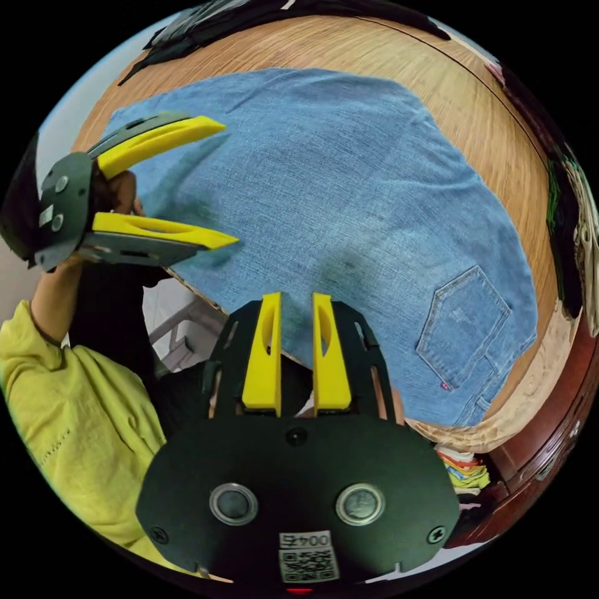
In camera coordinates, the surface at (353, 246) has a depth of 0.149 meters.
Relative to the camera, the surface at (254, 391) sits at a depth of 0.063 meters.
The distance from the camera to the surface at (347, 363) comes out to 0.073 meters.
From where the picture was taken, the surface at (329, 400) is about 0.060 meters away.
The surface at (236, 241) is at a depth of 0.149 meters.
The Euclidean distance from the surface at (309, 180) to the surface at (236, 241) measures 0.087 meters.
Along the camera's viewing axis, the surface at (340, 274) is 0.160 meters out.
